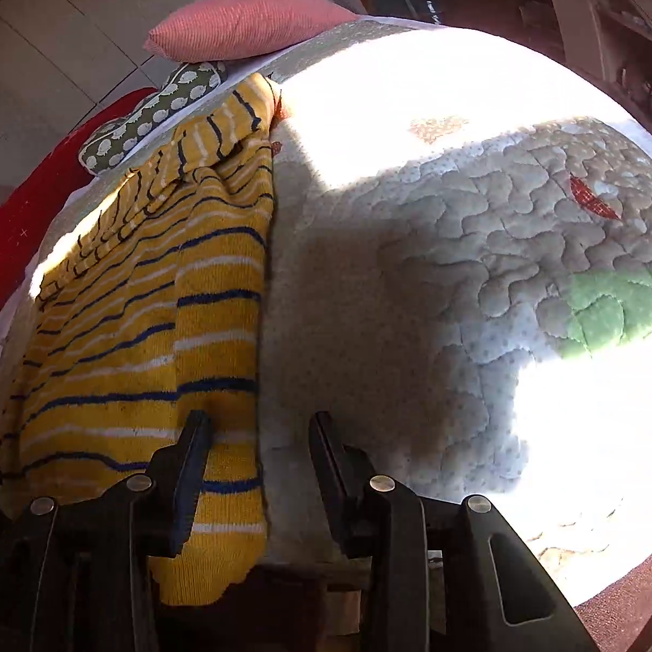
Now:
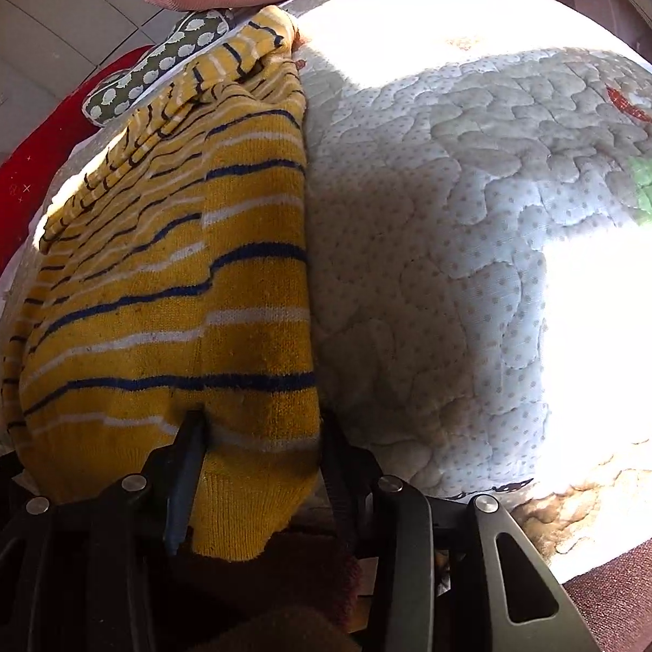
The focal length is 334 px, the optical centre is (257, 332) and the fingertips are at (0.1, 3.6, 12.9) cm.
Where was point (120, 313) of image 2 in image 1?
[109, 407]
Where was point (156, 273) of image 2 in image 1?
[138, 374]
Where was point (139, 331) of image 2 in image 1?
[124, 426]
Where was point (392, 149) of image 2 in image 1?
[338, 276]
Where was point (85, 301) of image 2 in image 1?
[79, 388]
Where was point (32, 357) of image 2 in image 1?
[32, 423]
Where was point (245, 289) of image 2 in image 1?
[206, 409]
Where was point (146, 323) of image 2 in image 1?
[130, 419]
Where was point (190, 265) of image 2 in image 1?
[164, 374]
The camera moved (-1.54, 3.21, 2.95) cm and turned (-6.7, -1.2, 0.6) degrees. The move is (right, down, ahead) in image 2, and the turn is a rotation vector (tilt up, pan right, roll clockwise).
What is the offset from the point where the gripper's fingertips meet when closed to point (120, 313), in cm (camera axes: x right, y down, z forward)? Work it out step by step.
Same point in image 1: (109, 407)
Lens distortion: too large to triangulate
Depth by eye ~ 15.8 cm
Right of the camera ~ -6.9 cm
Down from the camera ~ -1.0 cm
From the fingertips = (right, down, depth) - fingertips = (-6.9, -1.0, 15.8) - (0.1, 3.6, 12.9) = (-7.0, -4.6, 2.9) cm
Would closing now pinch that exact spot? no
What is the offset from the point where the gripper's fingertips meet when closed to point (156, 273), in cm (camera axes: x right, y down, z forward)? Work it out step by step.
Same point in image 1: (138, 374)
Lens distortion: too large to triangulate
Depth by eye ~ 15.3 cm
Right of the camera ~ -4.8 cm
Down from the camera ~ -2.8 cm
From the fingertips = (right, down, depth) - fingertips = (-4.8, -2.8, 15.3) - (0.1, 3.6, 12.9) = (-4.9, -6.4, 2.4) cm
Would closing now pinch that exact spot? no
